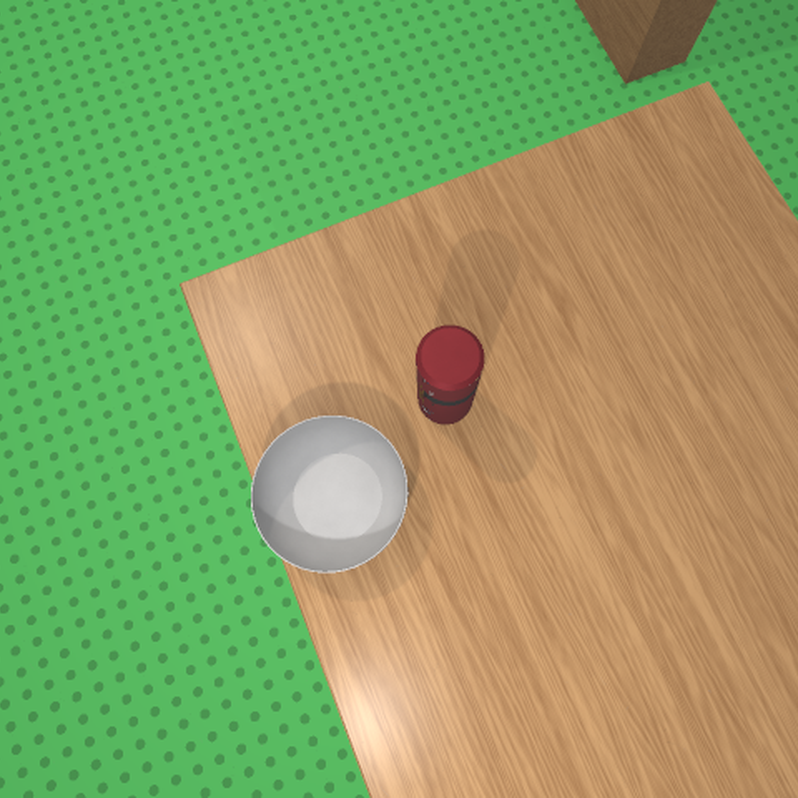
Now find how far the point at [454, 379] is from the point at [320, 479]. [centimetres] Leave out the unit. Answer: 19
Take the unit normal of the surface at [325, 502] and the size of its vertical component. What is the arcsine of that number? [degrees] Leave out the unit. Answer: 90
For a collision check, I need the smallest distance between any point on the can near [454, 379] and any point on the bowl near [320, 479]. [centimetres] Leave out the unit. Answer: 4
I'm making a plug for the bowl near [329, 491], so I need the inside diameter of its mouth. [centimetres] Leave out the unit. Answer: 13
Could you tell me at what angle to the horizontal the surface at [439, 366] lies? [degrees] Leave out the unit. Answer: 0
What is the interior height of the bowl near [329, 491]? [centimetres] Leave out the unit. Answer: 5
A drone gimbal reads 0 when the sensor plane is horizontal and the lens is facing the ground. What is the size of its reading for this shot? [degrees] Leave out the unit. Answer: 14
